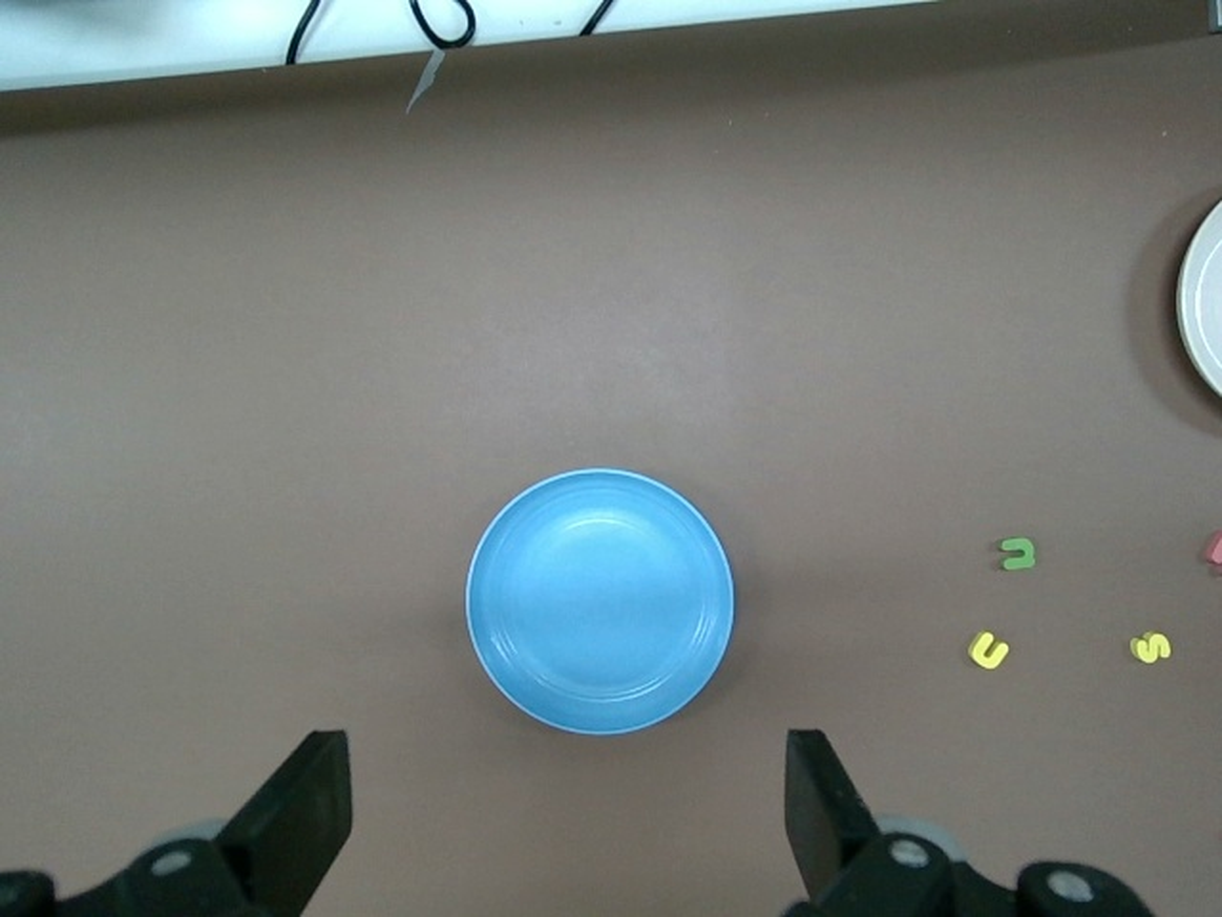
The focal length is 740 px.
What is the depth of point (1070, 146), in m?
0.558
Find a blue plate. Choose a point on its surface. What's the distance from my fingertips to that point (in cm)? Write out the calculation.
Where the fingertips would meet: at (570, 746), depth ≈ 16.4 cm
Blue plate: at (600, 587), depth ≈ 56.5 cm
Forward = object depth − fingertip depth = 56.5 − 16.4 = 40.1 cm
Right of the fingertips ≈ -0.2 cm
Down from the fingertips ≈ 3.0 cm
Distance = √(forward² + right² + down²) = √(40.1² + (-0.2)² + 3.0²) = 40.2 cm
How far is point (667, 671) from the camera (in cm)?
56.0
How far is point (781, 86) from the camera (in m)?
0.562
